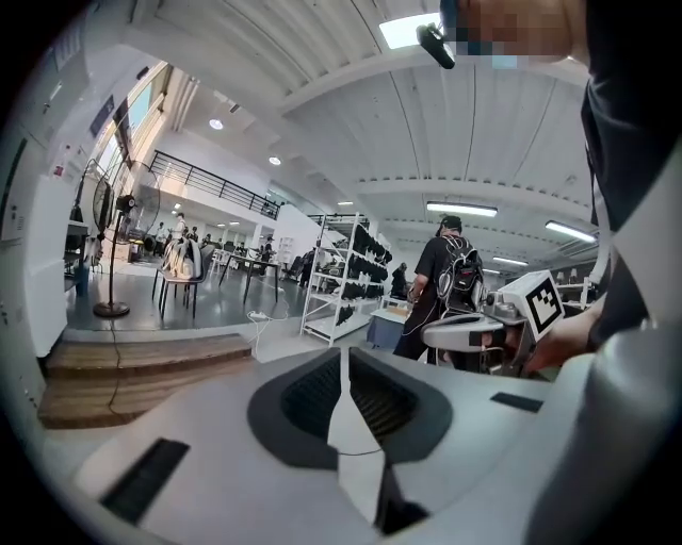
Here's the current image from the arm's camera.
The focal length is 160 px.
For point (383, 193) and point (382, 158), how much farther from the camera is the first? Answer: 0.65 meters
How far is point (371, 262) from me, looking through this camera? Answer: 2.81 meters
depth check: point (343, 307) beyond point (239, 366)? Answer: yep
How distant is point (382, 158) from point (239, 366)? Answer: 3.07 meters
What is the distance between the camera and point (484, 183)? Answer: 1.79 meters
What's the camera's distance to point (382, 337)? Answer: 2.01 meters
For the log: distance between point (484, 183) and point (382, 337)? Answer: 2.74 meters
